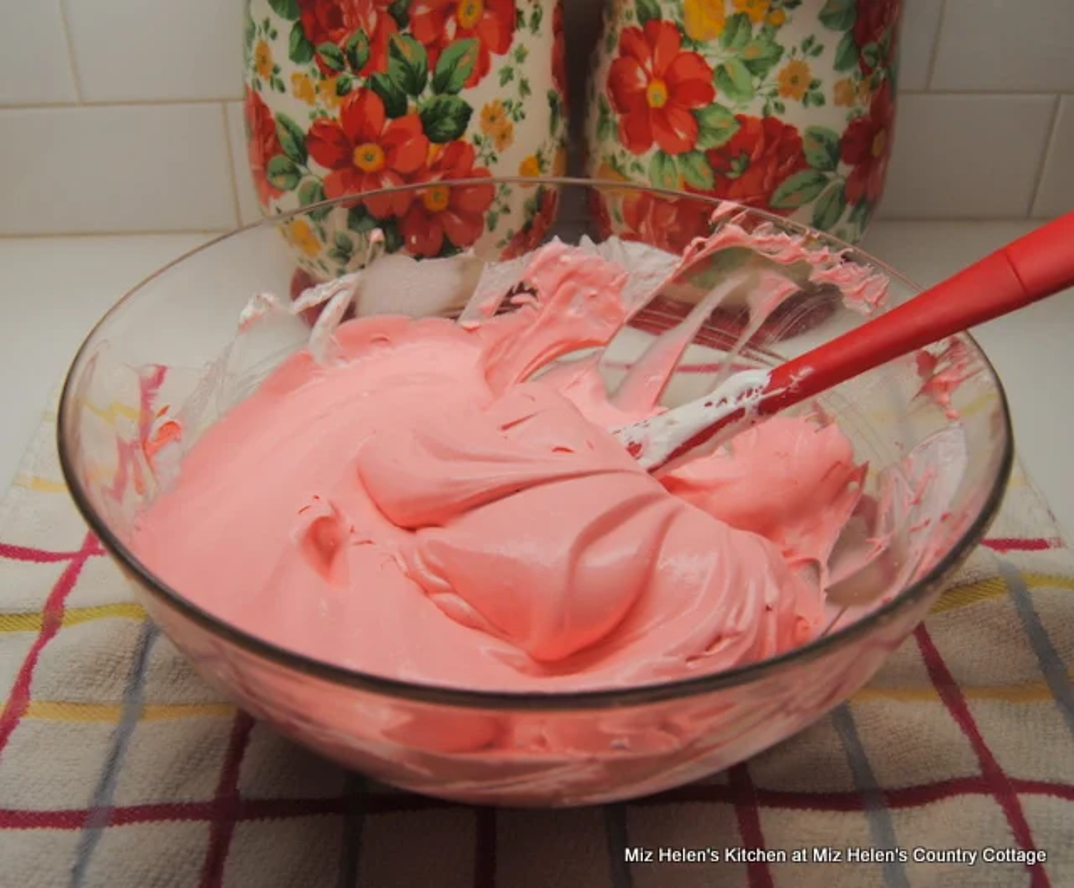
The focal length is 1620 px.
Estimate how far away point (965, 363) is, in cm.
51.4
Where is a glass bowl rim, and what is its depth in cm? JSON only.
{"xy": [526, 700], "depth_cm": 39.9}
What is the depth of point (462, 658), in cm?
48.2
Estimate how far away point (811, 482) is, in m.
0.55
